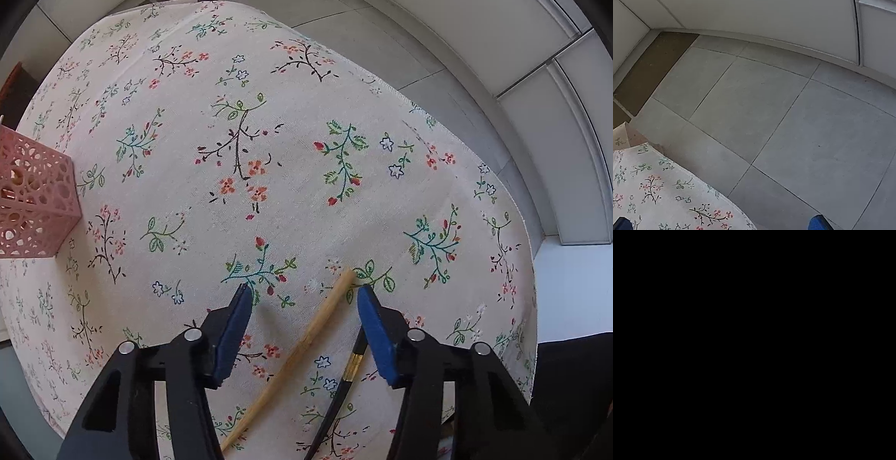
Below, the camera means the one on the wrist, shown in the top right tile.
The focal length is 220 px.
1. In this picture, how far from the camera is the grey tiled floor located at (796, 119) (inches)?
22.5
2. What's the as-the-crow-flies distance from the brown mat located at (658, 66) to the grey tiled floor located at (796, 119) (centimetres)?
76.5
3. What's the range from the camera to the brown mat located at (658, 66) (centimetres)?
99.6
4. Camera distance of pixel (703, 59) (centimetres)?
86.4
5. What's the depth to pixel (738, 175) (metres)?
0.551
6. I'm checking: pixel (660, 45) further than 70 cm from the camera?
yes
